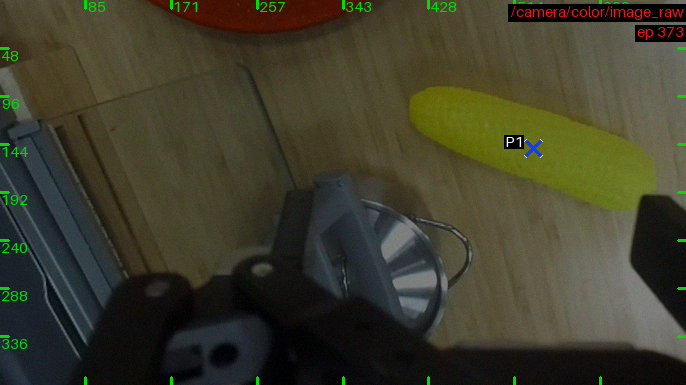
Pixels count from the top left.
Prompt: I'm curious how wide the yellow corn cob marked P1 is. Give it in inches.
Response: I'd say 1.7 inches.

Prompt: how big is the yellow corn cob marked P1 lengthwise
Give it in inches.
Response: About 6.0 inches, I think.

